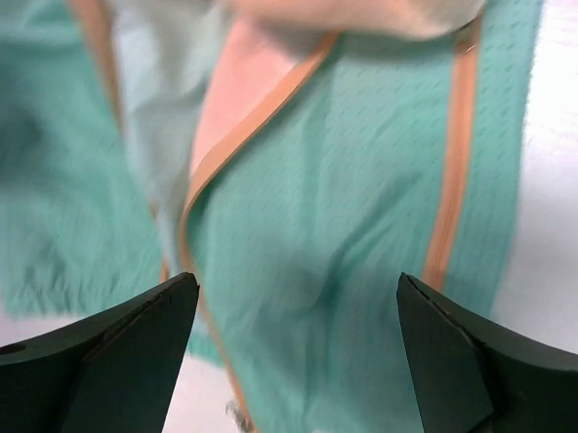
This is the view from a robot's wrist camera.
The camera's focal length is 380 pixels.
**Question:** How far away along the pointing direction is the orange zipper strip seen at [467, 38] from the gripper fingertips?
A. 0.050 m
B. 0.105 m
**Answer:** B

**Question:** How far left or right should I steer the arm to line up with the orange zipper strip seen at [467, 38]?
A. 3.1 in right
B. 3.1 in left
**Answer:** A

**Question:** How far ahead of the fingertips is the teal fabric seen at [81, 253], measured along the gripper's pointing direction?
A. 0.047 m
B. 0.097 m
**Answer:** B

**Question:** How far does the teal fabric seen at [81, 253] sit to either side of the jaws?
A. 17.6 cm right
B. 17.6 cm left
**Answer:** B

